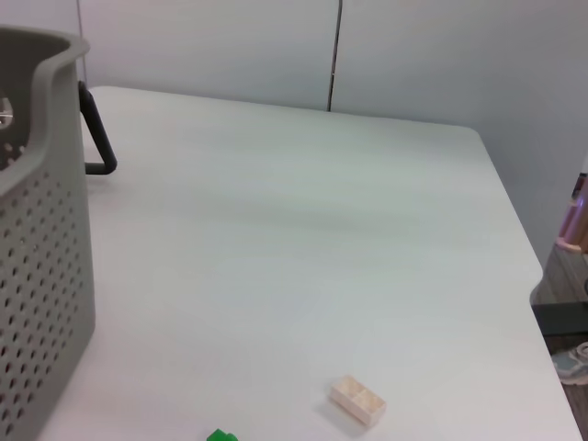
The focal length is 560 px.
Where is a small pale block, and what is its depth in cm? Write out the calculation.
Location: (350, 394)
Edges: (336, 383), (380, 417)
Size in pixels = √((380 - 336)² + (417 - 383)²) = 56 px
True size ≈ 3.2 cm
Depth = focal length × true size / size in pixels = 560 × 3.2 / 56 = 32.0 cm
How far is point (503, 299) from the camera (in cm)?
45.3
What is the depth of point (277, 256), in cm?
48.0
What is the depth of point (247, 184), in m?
0.596
